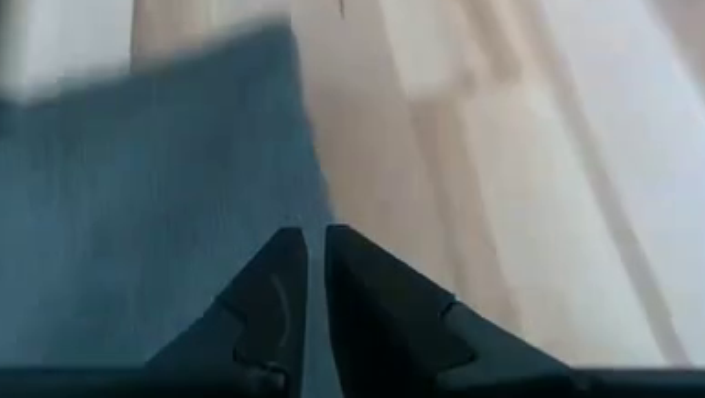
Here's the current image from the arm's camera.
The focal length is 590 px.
Farther one, the surface at (x=482, y=74) or the towel at (x=6, y=241)? Answer in a sentence.

It's the surface at (x=482, y=74).

Tell me the distance from the camera to the surface at (x=401, y=228). Use centimetres. Answer in a sentence.

The camera is 17.0 centimetres from the surface at (x=401, y=228).

What is the true 3D distance from the surface at (x=33, y=274) to the towel at (x=6, y=241) in centimetres? Answer in a sentence.

My estimate is 1.4 centimetres.

Tell me the depth offset from the surface at (x=414, y=221) to the surface at (x=412, y=59). Use centimetres. Tell me briefly.

About 2.8 centimetres.

Calculate the distance from the surface at (x=689, y=37) to the surface at (x=412, y=59). Use centimetres. Tell me briefly.

Somewhere around 9.0 centimetres.

Say the depth of the surface at (x=689, y=37). Use centimetres. Tell me briefly.

Roughly 20.6 centimetres from the viewpoint.

Can you see whether the surface at (x=33, y=274) or the surface at (x=594, y=132) is farther from the camera? Answer in a sentence.

The surface at (x=594, y=132) is farther.

Checking: how far is the surface at (x=414, y=221) from the surface at (x=594, y=132) in centimetres? Answer in a sentence.

That's roughly 6.2 centimetres.

